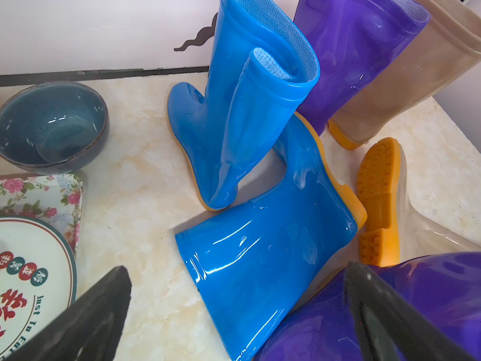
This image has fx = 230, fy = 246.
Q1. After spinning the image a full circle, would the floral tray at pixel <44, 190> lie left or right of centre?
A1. left

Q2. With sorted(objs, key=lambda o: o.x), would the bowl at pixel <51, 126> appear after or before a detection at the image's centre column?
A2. before

